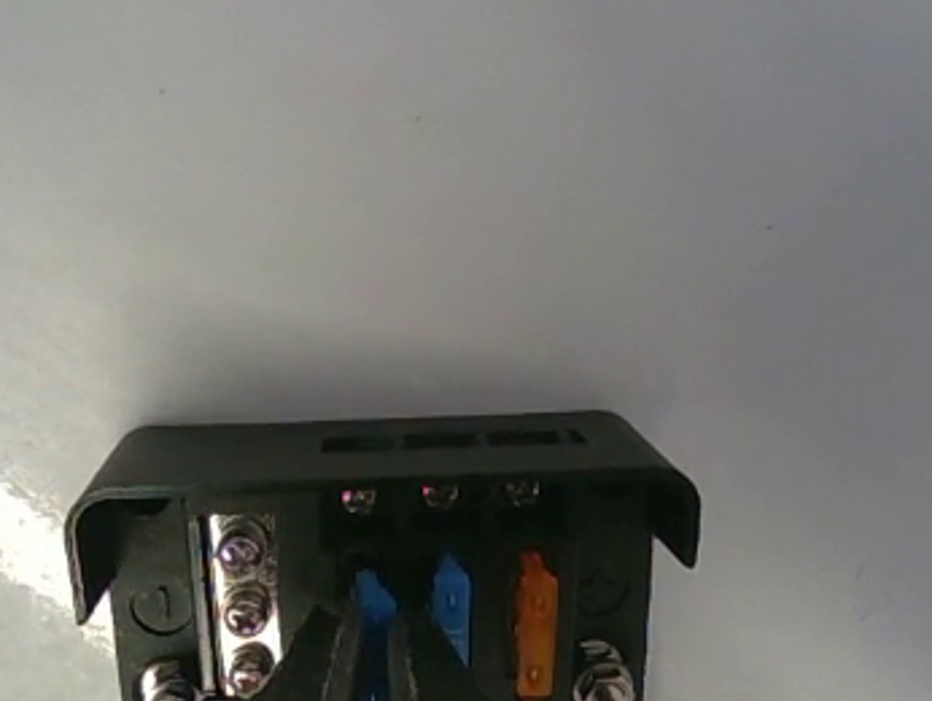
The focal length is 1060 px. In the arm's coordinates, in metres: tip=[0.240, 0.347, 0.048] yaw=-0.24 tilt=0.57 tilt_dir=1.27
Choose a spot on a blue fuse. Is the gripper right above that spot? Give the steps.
Blue fuse: at (453, 597)
Where the gripper would land: (352, 631)
Error right in the image ≈ 0.015 m
Error up in the image ≈ 0.002 m
Image right, in the arm's axes = (cos(yaw), sin(yaw)) = (cos(-0.24), sin(-0.24)) = (0.971, -0.238)
Image up, in the arm's axes = (-sin(yaw), cos(yaw)) = (0.238, 0.971)
Move = error right × image right + error up × image up = 0.015 × (0.971, -0.238) + 0.002 × (0.238, 0.971) = (0.015, -0.002) m
New position = tip + move = (0.240, 0.347) + (0.015, -0.002) = (0.255, 0.345) m
Distance to move = √(0.015² + (-0.002)²) = 0.015 m
Lined up (within 0.02 m)? 0.015 < 0.02, so yes
